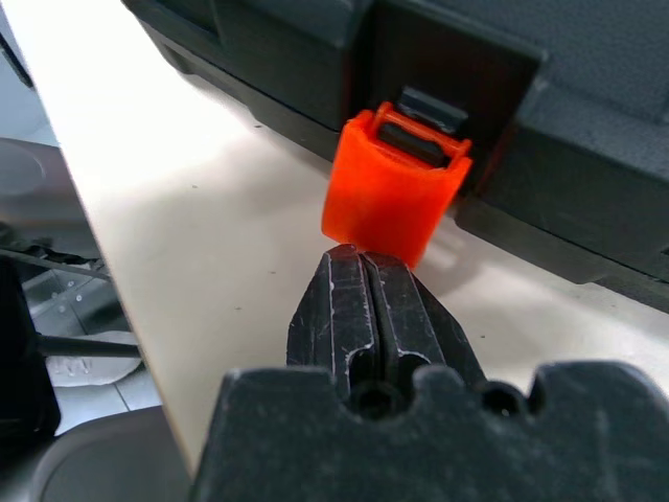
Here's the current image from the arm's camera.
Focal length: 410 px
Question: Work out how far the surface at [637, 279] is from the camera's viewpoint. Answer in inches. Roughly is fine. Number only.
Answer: 4

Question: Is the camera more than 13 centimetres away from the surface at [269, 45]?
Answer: no

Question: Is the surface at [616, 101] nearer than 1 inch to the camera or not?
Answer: no

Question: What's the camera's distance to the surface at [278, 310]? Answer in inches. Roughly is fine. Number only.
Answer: 5

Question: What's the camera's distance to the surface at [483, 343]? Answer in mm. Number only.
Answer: 116

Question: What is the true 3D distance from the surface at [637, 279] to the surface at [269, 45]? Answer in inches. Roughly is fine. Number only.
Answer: 4

